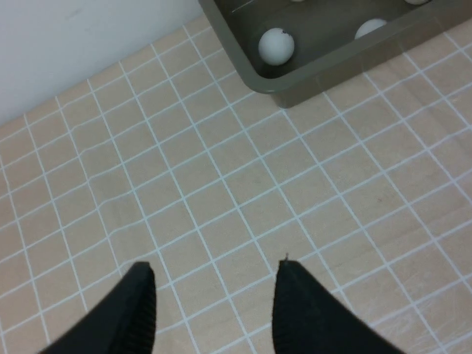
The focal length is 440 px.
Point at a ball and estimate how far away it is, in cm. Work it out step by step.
Pixel: (275, 42)
Edge pixels: (265, 62), (286, 32)
Apparent size = √((286 - 265)² + (62 - 32)²) = 37 px
Actual size ≈ 3.9 cm
Depth = focal length · actual size / apparent size = 440 · 3.9 / 37 = 46.4 cm
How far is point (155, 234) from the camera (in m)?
0.478
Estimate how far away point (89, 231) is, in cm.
49.9
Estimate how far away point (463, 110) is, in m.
0.448
